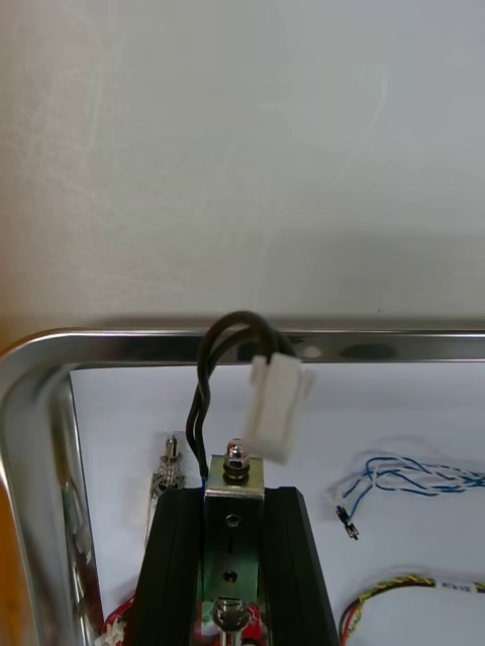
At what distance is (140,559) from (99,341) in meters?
0.128

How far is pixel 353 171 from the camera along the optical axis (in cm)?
14.7

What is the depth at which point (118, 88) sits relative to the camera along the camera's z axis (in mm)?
132

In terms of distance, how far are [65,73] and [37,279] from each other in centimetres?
7.2

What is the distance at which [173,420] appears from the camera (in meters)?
0.170

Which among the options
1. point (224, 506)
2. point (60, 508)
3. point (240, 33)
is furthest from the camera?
point (60, 508)

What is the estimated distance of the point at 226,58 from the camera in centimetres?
13.2

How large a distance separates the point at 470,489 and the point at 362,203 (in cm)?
15.3

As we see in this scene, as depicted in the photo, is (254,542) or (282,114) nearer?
(254,542)

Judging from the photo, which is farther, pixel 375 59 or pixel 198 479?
pixel 198 479

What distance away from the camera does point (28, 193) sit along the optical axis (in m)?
0.140

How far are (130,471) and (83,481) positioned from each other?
0.021 meters

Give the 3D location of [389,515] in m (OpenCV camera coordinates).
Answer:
(0.078, 0.101, 0.196)

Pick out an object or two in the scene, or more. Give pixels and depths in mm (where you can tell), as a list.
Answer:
- metal tray (152, 338): 128 mm
- black cable (202, 404)

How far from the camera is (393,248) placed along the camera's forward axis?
0.157m

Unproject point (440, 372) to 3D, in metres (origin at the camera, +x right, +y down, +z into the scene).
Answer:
(0.091, 0.026, 0.174)

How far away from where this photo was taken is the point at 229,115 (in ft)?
0.452

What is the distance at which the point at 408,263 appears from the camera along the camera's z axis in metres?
0.160
